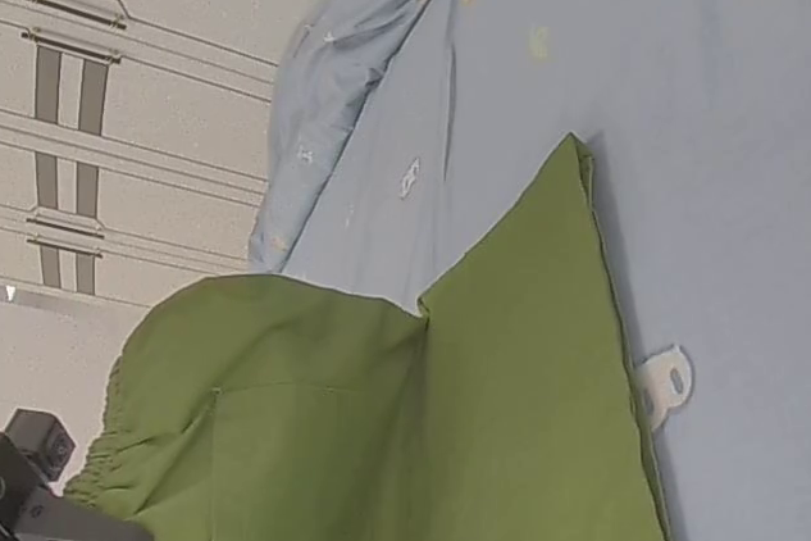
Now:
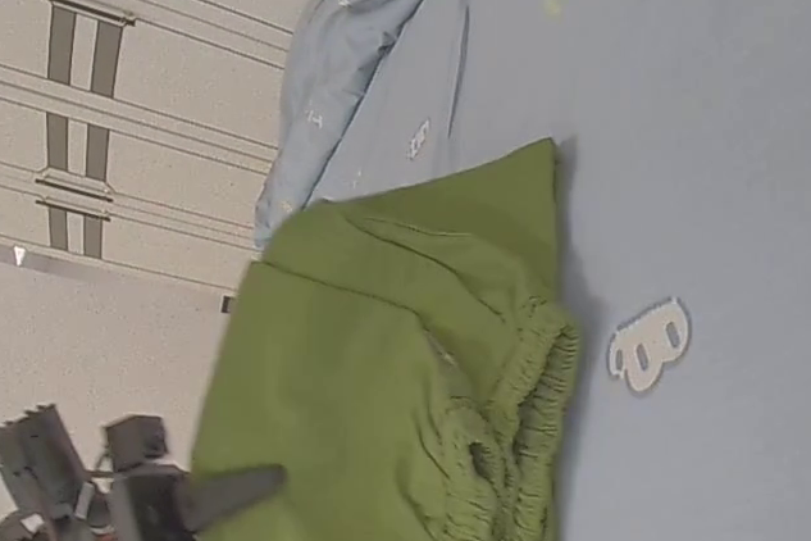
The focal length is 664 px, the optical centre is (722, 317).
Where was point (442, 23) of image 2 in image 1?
[430, 61]
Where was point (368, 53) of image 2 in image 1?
[355, 88]
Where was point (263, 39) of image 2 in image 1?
[249, 73]
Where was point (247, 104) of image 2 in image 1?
[236, 138]
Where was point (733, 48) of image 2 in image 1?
[720, 100]
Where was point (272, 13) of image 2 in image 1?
[257, 47]
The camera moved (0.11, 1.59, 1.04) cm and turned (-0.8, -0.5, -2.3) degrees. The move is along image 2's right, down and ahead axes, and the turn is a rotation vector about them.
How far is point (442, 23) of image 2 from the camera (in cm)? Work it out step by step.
In image 1: (430, 61)
Lens distortion: too large to triangulate
Depth ≈ 62.8 cm
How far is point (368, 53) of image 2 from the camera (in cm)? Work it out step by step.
In image 1: (355, 88)
Lens distortion: too large to triangulate
Depth ≈ 82.0 cm
